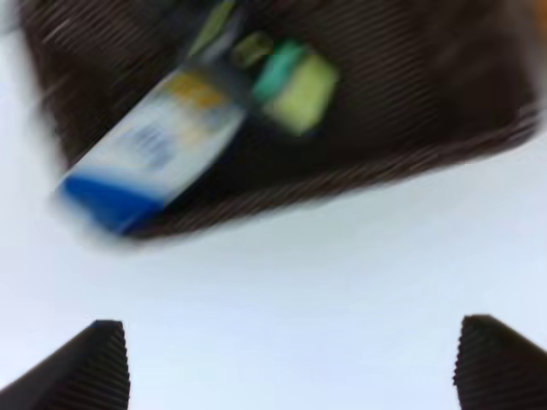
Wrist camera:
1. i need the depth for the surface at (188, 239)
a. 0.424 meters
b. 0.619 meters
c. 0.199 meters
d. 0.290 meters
a. 0.424 meters
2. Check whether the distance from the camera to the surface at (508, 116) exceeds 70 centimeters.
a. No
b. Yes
a. No
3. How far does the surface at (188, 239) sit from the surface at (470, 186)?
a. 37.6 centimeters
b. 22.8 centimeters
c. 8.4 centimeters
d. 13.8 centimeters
b. 22.8 centimeters
